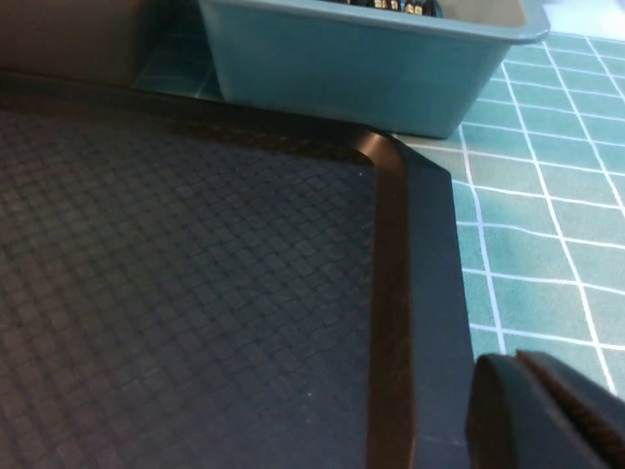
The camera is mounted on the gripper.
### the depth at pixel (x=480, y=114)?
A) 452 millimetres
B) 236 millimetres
A

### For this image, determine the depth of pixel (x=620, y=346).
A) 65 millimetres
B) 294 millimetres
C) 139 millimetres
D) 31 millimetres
B

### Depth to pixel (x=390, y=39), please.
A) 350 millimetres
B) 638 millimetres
A

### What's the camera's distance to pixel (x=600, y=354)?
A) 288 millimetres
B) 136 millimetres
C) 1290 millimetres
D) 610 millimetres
A

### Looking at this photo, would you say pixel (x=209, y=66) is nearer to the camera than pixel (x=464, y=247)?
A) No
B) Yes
A

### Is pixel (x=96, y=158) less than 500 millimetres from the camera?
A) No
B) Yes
B

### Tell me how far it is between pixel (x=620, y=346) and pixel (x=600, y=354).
14 millimetres.

